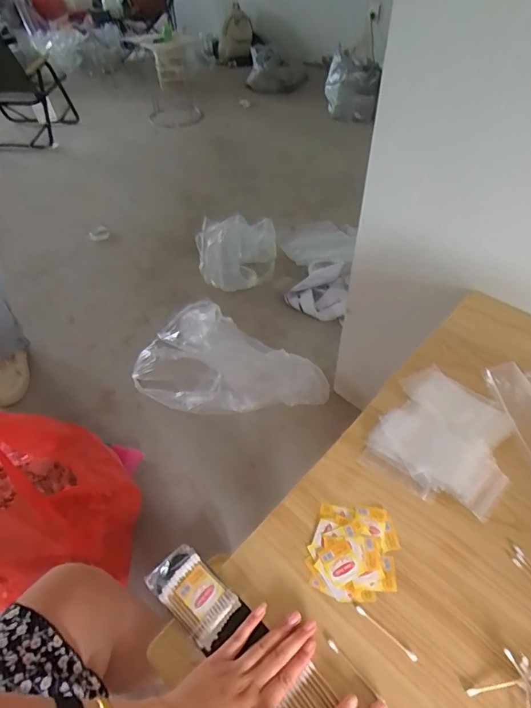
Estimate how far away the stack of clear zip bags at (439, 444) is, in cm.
61.3
